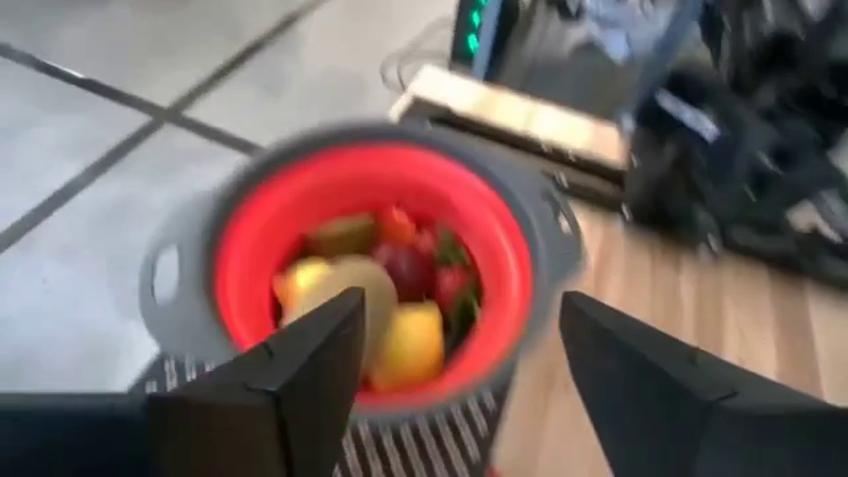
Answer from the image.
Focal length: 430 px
With respect to the gripper tips, the lateral displacement of the kiwi near [346, 236] is 2.5 in left.
Projected onto the approach axis, the distance from the fingertips to the kiwi near [346, 236] comes to 6.9 in.
